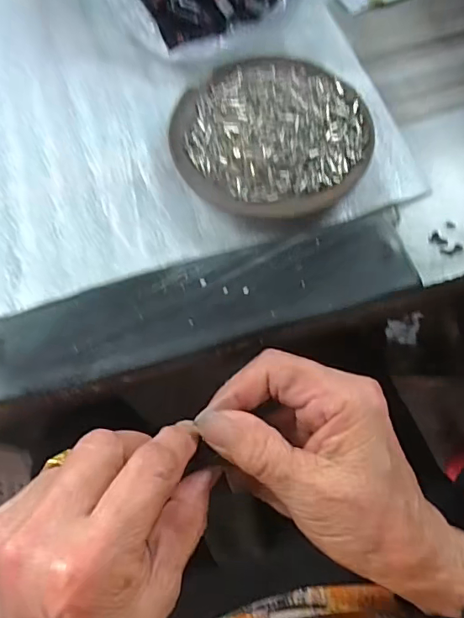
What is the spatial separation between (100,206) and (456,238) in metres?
0.206

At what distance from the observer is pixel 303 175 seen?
26.8 centimetres

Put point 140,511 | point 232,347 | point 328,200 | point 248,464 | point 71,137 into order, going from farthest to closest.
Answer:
point 71,137 → point 328,200 → point 232,347 → point 248,464 → point 140,511

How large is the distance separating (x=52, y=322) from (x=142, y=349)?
0.048 meters

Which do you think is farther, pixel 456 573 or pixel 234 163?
pixel 234 163

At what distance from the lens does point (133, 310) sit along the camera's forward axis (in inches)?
9.80

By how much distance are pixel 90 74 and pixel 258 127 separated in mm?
125

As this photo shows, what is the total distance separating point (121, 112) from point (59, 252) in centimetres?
10.0

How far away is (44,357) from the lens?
0.786 feet

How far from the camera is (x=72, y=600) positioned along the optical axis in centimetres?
14.8

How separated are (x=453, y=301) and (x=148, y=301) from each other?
756 mm

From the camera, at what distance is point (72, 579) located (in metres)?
0.147

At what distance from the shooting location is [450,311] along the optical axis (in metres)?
0.872

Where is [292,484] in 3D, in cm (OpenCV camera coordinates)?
(2.4, 7.0, 19.3)

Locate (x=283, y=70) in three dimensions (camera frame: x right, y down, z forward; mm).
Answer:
(31, -141, 284)

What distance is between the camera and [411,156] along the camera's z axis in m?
0.292

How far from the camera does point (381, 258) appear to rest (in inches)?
10.05

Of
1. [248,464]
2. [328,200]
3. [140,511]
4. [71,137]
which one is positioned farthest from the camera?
[71,137]

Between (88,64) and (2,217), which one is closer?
(2,217)

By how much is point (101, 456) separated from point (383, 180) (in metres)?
0.215

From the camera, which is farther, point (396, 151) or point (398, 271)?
point (396, 151)

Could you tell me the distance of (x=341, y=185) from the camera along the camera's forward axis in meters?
0.269

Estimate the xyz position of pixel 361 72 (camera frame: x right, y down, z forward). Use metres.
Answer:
(0.084, -0.153, 0.312)
